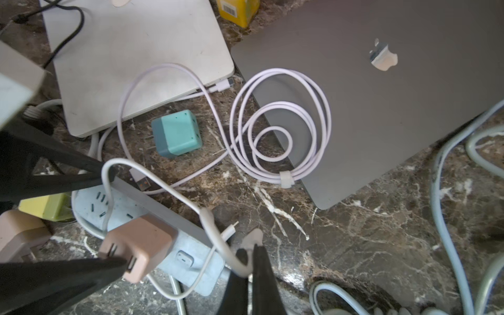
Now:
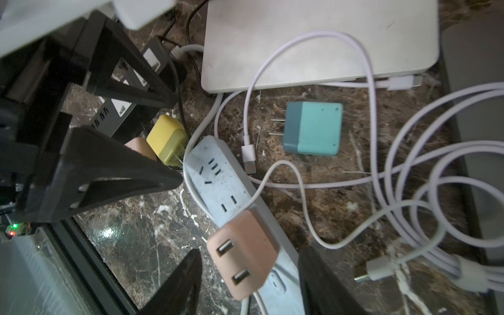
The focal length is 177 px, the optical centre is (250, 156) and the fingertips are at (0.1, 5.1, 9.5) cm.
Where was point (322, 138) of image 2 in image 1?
[183, 137]
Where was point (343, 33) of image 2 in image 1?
[173, 63]
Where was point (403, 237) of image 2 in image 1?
[258, 178]
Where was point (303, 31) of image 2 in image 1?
[147, 66]
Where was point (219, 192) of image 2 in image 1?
[115, 217]
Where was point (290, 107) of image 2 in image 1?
[153, 123]
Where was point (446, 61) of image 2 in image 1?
[238, 66]
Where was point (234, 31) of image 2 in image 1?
[87, 79]
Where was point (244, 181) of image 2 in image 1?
[135, 197]
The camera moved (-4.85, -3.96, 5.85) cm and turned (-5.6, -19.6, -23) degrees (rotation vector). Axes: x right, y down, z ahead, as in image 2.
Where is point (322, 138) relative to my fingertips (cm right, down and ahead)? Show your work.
In image 1: (183, 137)
Lens distortion: small
With the camera's turn undone = (183, 137) rotated by (5.6, 19.6, 23) degrees = (260, 109)
Shift in x = 260 - 322 = -62 px
Pixels from centre = 260 - 250 = 10 px
Depth = (focal length * move right - pixels from centre * move ahead) / shift = (177 * (-4.85) - 10 * 5.85) / (-62) = (-858.45 - 58.5) / (-62) = -916.95 / (-62) = 14.8 cm
Right of the camera = (x - centre x) * depth / focal length = (322 - 250) * 14.8 / 177 = 6.0 cm
Down from the camera = (y - centre y) * depth / focal length = (138 - 156) * 14.8 / 177 = -1.5 cm
From the fingertips = (right, down, depth) - fingertips = (6.0, -1.5, 14.8) - (0.1, 5.1, 9.5) = (5.9, -6.6, 5.3) cm
Would the fingertips close on that exact spot? no
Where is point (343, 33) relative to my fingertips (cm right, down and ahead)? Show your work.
In image 1: (173, 63)
Lens distortion: small
With the camera's turn undone = (173, 63) rotated by (5.6, 19.6, 23) degrees = (279, 34)
Shift in x = 279 - 343 = -64 px
Pixels from centre = 279 - 250 = 29 px
Depth = (focal length * move right - pixels from centre * move ahead) / shift = (177 * (-4.85) - 29 * 5.85) / (-64) = (-858.45 - 169.65) / (-64) = -1028.1 / (-64) = 16.1 cm
Right of the camera ≈ 8.5 cm
Down from the camera ≈ -10.5 cm
From the fingertips = (right, down, depth) - fingertips = (8.5, -10.5, 16.1) - (0.1, 5.1, 9.5) = (8.4, -15.6, 6.6) cm
Would the fingertips close on that exact spot? no
